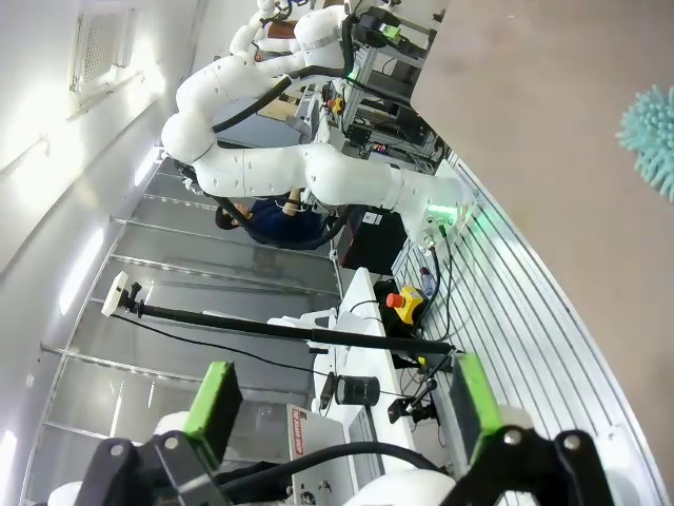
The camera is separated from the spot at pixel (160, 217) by 4.021 m.
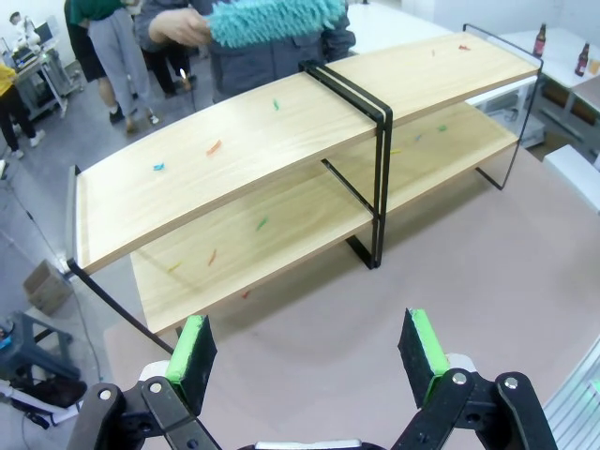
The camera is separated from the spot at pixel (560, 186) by 0.730 m.
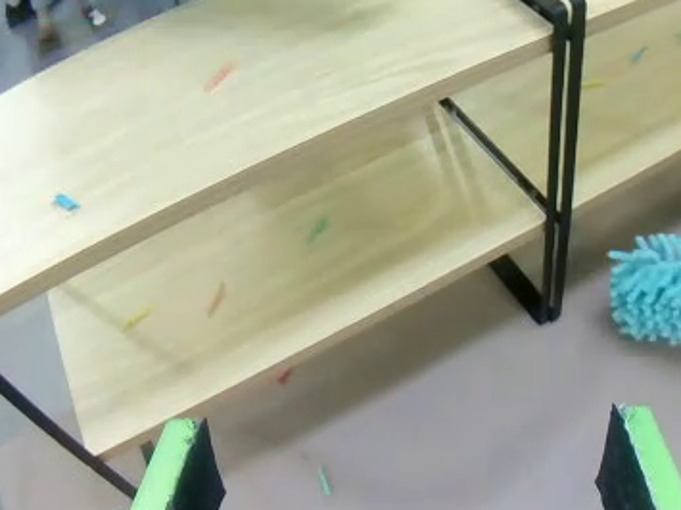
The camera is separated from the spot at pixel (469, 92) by 0.641 m.
